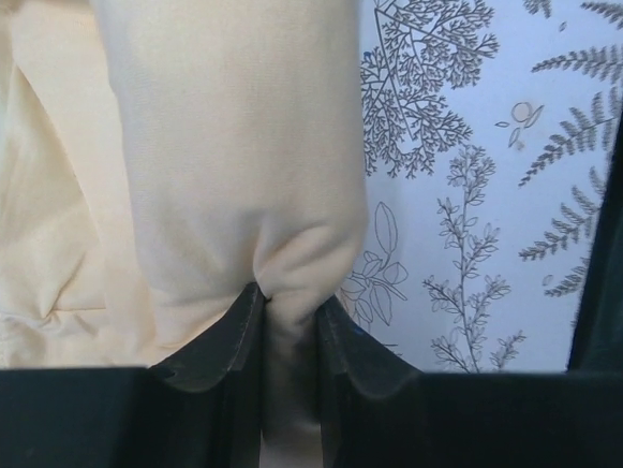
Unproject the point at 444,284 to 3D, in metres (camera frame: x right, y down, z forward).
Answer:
(0.054, 0.021, 0.173)

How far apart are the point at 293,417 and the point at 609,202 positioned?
150 millimetres

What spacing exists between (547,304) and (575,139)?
0.07 metres

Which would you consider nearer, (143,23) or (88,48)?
(143,23)

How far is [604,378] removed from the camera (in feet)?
0.11

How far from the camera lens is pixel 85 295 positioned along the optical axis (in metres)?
0.17

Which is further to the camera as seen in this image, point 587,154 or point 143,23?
point 587,154

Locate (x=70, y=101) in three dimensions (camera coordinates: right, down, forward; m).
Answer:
(-0.092, -0.051, 0.157)

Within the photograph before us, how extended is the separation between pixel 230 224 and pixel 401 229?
0.07m

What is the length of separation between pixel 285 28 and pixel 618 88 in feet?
0.43

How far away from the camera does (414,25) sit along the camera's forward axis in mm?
159

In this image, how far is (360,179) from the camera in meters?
0.13

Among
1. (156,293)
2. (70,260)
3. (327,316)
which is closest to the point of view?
(327,316)

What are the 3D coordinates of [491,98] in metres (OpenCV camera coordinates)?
(0.069, -0.052, 0.163)

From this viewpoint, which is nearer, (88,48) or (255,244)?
(255,244)

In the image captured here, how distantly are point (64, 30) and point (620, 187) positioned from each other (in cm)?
22.4

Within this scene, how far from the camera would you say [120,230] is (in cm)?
16.1

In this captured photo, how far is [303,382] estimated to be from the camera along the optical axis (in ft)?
0.43

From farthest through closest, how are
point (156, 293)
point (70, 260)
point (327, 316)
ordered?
1. point (70, 260)
2. point (156, 293)
3. point (327, 316)

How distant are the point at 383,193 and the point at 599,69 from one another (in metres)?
0.09

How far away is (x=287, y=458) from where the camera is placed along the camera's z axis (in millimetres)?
133

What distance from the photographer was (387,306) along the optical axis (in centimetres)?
17.3

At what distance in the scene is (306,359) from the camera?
0.13 meters
